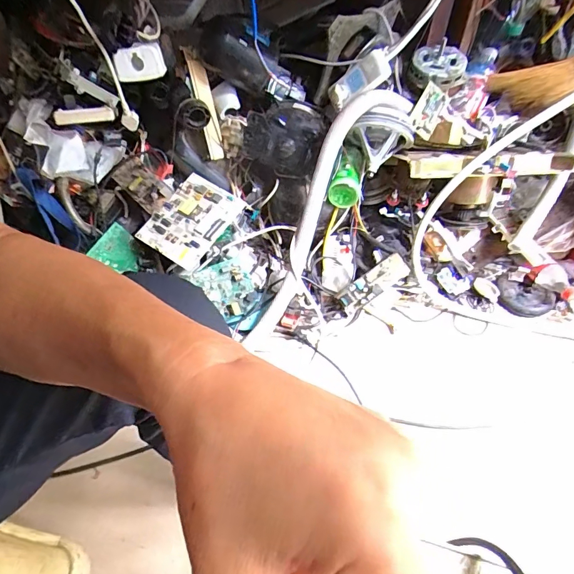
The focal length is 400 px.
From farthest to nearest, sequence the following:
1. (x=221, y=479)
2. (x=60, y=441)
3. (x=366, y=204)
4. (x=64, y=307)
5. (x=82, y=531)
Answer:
(x=366, y=204), (x=82, y=531), (x=60, y=441), (x=64, y=307), (x=221, y=479)

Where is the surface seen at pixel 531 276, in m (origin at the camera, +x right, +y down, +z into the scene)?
(0.595, -0.025, 0.986)

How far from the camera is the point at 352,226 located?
0.994 metres

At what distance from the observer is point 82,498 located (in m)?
0.709

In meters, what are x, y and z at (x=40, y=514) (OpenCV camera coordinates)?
(-0.419, 0.387, 0.689)

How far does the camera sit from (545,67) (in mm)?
867

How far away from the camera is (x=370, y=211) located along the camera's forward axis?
101.5 cm

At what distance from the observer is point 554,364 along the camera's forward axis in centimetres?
89.5

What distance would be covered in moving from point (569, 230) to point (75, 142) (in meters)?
1.118

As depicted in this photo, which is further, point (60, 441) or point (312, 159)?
point (312, 159)

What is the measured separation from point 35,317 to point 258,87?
0.801 metres

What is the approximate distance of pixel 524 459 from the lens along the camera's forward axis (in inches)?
30.52

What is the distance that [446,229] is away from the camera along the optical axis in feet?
3.208

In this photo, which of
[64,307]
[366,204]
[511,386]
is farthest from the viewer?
[366,204]

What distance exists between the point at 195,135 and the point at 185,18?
0.800 feet

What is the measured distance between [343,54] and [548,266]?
69.0 centimetres

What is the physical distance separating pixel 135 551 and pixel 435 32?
1173 millimetres

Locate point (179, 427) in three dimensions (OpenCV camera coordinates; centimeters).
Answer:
(-4.1, 5.4, 15.5)

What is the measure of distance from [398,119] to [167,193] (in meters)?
0.509

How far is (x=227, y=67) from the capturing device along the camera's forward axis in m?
0.872

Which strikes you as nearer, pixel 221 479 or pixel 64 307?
pixel 221 479

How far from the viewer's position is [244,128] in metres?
0.904

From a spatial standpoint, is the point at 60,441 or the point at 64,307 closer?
the point at 64,307
